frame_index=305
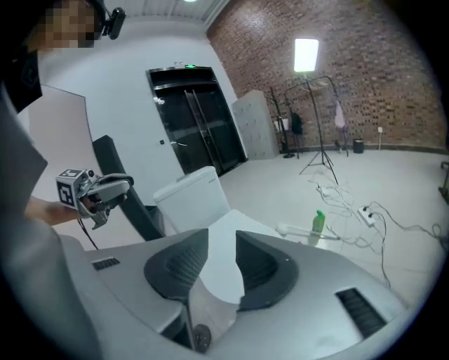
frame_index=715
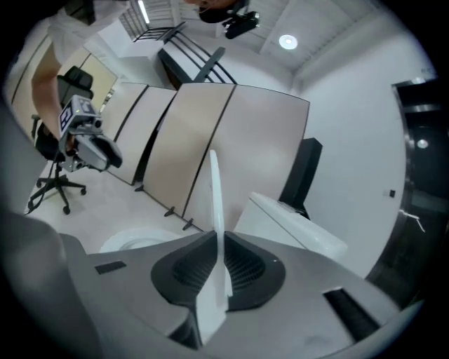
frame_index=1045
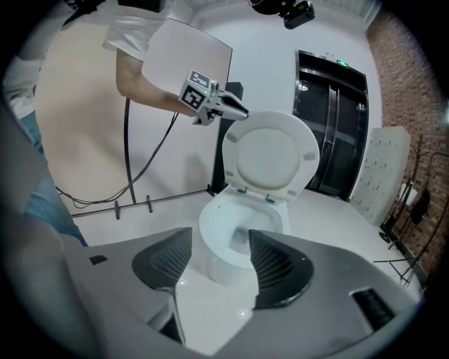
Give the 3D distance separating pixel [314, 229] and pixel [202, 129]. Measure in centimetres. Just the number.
158
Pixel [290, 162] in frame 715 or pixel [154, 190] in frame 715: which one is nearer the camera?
pixel [290, 162] in frame 715
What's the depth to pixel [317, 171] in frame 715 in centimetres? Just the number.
173
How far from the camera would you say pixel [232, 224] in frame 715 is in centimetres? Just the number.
102
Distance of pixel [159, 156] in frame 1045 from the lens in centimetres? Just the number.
83
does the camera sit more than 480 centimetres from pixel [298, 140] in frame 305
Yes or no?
no
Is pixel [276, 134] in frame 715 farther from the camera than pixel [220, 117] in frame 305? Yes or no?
no
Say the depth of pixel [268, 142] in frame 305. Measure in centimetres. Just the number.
254
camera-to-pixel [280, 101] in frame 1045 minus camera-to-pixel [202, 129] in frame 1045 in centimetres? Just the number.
79
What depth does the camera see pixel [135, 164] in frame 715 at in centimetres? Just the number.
140
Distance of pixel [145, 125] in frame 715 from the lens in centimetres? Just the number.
142
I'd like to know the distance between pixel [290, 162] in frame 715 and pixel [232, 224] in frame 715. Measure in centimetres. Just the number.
82
